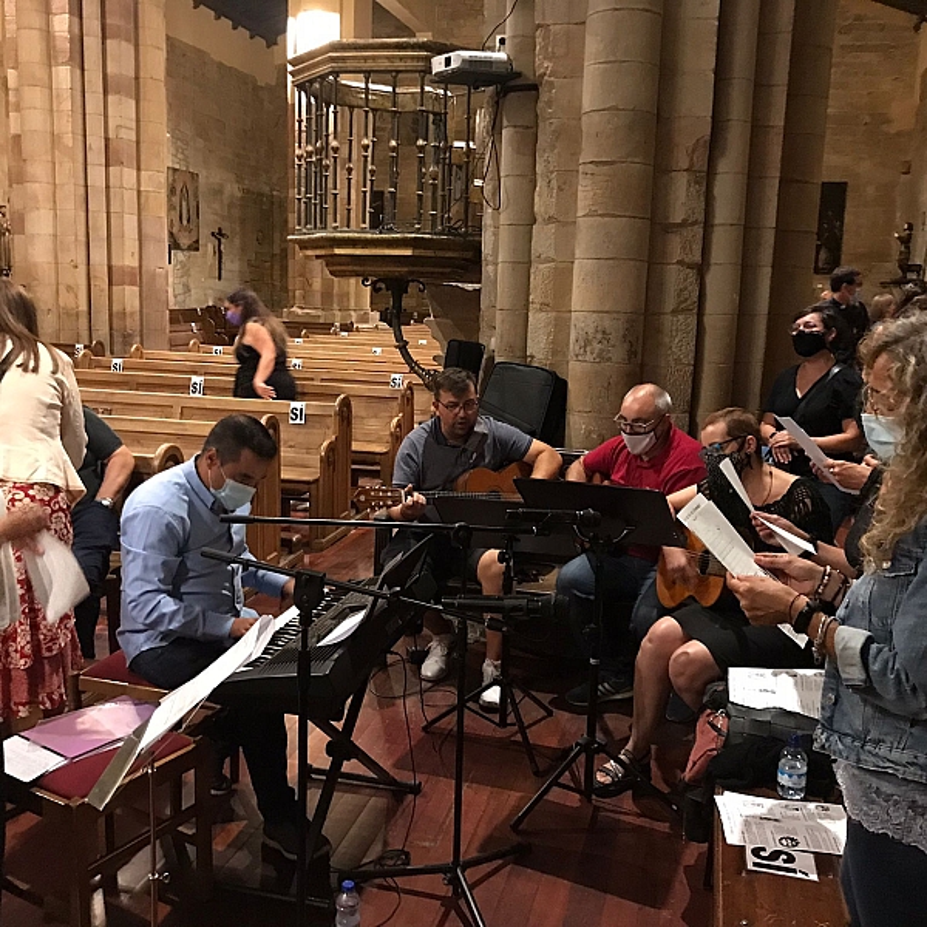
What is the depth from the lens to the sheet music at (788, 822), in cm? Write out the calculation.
Edges: (720, 817), (845, 831)
True size parallel to the image plane ≈ 33.5 cm
Size in the image = √((845 - 720)² + (831 - 817)²) = 126 px
Focal length ≈ 930 px
Distance from the camera = focal length · true size / size in the image = 930 · 33.5 / 126 = 247.3 cm
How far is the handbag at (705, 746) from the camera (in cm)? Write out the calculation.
Edges: (712, 709), (693, 783)
True size parallel to the image plane ≈ 23.7 cm
Size in the image = √((712 - 693)² + (783 - 709)²) = 76 px
Distance from the camera = focal length · true size / size in the image = 930 · 23.7 / 76 = 290.0 cm
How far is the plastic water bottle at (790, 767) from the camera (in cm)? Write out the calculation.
Edges: (794, 734), (790, 800)
True size parallel to the image plane ≈ 18.6 cm
Size in the image = √((794 - 790)² + (800 - 734)²) = 66 px
Distance from the camera = focal length · true size / size in the image = 930 · 18.6 / 66 = 262.1 cm
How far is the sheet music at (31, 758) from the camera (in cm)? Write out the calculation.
Edges: (4, 741), (59, 767)
True size parallel to the image plane ≈ 16.1 cm
Size in the image = √((59 - 4)² + (767 - 741)²) = 61 px
Distance from the camera = focal length · true size / size in the image = 930 · 16.1 / 61 = 245.5 cm
